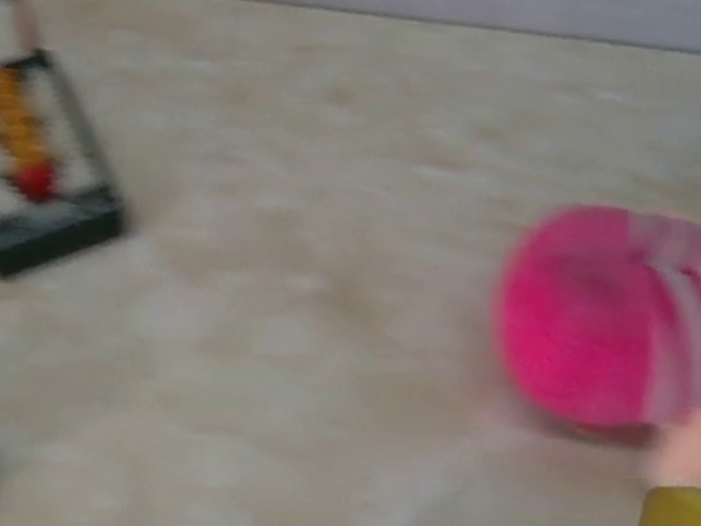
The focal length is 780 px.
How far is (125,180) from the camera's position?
1.263 feet

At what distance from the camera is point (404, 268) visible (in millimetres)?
359

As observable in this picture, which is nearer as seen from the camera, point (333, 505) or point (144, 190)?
point (333, 505)

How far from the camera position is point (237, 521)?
0.921 feet

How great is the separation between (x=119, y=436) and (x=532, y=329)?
6.35 inches

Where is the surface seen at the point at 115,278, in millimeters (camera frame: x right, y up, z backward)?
(-108, -7, -346)

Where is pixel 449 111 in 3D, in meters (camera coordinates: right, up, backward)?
(0.053, 0.083, -0.430)

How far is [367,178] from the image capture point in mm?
394

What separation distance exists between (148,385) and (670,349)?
19.3cm

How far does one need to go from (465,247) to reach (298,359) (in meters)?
0.10

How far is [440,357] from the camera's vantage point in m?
0.33

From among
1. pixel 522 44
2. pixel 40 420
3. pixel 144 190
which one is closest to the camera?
pixel 40 420

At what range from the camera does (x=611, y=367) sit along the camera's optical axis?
10.75 inches

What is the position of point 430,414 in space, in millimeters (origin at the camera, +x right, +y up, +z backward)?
(30, -59, -313)

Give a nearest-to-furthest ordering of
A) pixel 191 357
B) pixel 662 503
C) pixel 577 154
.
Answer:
1. pixel 662 503
2. pixel 191 357
3. pixel 577 154

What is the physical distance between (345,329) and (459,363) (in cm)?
4.9

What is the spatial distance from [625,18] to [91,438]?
1.226ft

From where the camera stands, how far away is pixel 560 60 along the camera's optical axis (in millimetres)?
463

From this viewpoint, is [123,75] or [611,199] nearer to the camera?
[611,199]

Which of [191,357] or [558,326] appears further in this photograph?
[191,357]

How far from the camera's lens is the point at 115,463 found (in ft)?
0.95

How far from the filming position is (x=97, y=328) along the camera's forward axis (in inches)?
12.96

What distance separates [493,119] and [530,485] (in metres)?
0.20
